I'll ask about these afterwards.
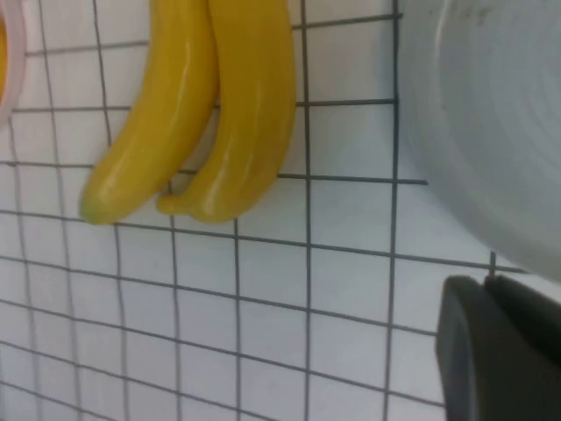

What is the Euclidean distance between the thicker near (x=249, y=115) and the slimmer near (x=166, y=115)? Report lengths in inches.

Close to 2.0 in.

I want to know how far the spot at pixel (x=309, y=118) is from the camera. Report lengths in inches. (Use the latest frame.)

Roughly 10.9 in.

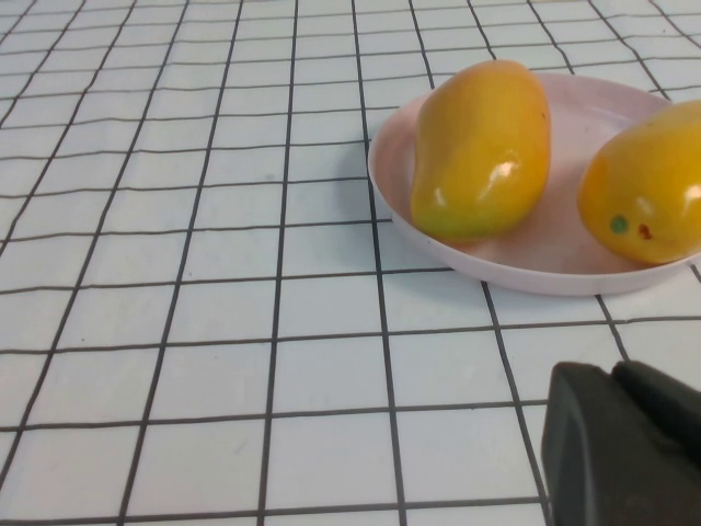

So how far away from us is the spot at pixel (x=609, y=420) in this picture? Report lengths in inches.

Roughly 3.5 in from the viewpoint.

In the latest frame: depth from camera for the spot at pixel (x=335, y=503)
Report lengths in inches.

Around 9.2 in.

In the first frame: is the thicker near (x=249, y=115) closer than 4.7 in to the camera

No.

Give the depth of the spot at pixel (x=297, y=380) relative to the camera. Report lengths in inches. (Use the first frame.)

Approximately 12.5 in.

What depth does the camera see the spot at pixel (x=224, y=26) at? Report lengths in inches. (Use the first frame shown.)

Somewhere near 9.9 in.

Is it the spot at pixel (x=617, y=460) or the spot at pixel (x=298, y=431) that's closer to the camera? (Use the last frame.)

I'd say the spot at pixel (x=617, y=460).

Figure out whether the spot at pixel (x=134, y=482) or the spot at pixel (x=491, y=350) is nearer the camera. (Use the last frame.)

The spot at pixel (x=134, y=482), I think.

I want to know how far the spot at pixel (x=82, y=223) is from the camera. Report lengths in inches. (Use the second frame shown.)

14.1 in from the camera.

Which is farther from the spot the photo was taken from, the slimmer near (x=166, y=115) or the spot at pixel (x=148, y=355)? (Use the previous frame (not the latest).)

the spot at pixel (x=148, y=355)

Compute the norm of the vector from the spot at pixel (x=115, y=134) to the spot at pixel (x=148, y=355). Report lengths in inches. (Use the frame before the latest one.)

About 5.9 in, straight-line.

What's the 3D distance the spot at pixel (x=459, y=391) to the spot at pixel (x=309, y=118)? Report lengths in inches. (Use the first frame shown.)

approx 7.8 in

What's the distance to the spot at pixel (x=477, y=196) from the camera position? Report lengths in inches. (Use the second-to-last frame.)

Its depth is about 9.7 in.

